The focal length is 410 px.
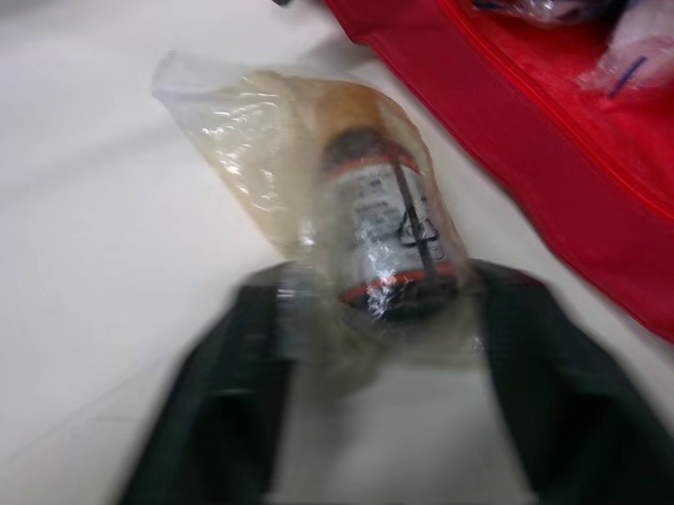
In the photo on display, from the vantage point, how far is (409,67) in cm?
14.0

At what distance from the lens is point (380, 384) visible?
9.8 centimetres

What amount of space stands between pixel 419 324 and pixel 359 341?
1.4 centimetres

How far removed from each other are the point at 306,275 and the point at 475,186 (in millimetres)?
70

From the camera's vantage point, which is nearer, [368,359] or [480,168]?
[368,359]

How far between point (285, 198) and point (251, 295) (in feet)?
0.136

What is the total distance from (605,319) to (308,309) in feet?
0.274

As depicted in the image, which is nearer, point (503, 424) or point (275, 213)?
point (503, 424)

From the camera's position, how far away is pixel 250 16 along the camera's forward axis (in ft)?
0.480

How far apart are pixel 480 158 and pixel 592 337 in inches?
2.92

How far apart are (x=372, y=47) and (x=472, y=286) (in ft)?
0.333

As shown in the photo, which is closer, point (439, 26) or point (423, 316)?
point (423, 316)

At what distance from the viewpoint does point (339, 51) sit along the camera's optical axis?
14.7 centimetres

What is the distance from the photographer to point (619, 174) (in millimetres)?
107

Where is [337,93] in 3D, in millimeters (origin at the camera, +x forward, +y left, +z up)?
(122, 0, 47)

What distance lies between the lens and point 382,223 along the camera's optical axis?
0.091m

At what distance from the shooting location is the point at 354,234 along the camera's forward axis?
93 millimetres

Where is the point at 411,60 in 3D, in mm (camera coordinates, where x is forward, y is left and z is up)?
(139, -25, 65)

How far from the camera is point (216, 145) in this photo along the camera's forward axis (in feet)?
0.411

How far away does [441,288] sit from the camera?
0.085m

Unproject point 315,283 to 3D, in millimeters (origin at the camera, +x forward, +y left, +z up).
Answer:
(92, 5, -7)
